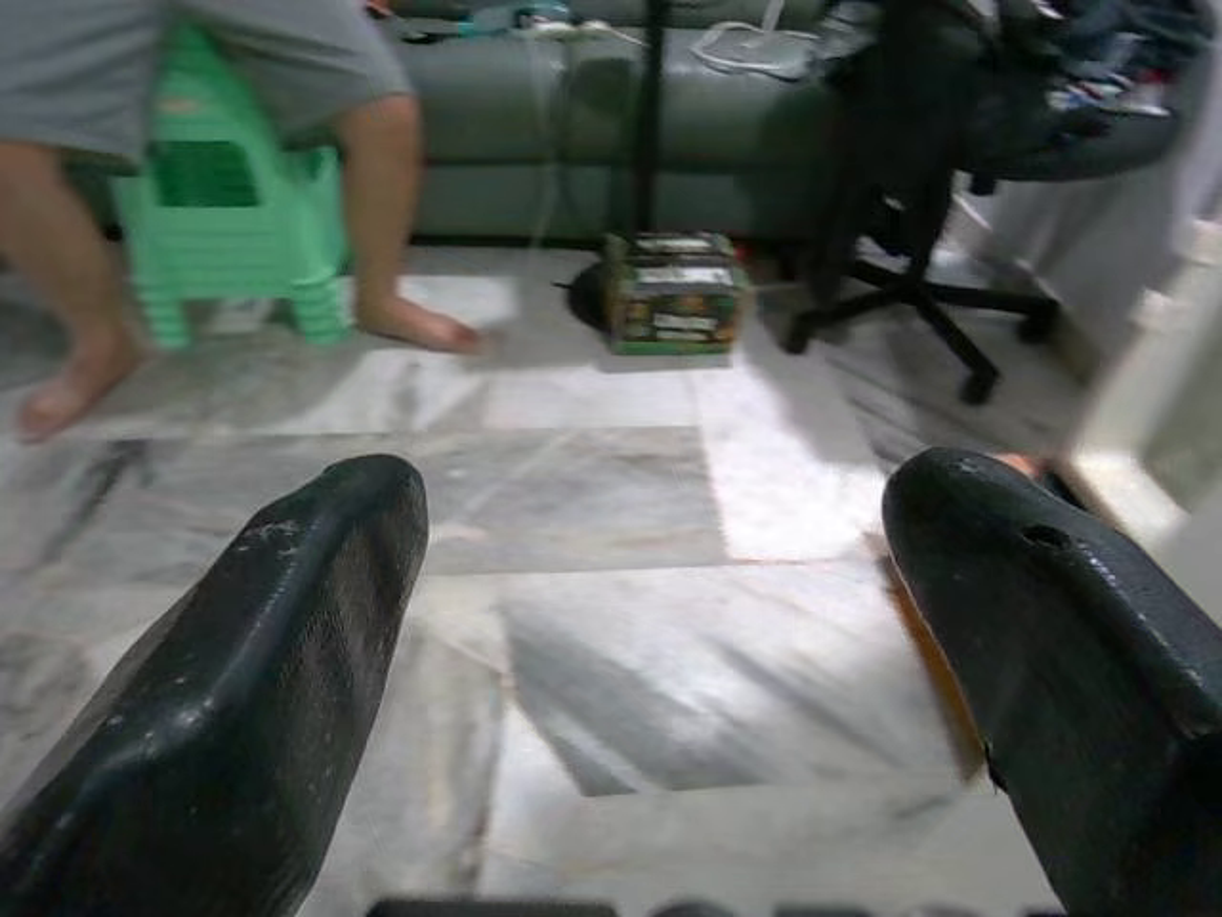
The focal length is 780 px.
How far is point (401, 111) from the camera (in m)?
1.082
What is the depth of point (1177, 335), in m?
0.796
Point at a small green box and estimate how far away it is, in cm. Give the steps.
Position in the image: (680, 287)
Endpoints: (608, 294), (749, 294)
Size in the image = 749 - 608 = 141 px
True size ≈ 24.2 cm
Depth = focal length * true size / size in the image = 780 * 24.2 / 141 = 133.9 cm
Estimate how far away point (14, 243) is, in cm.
102.7
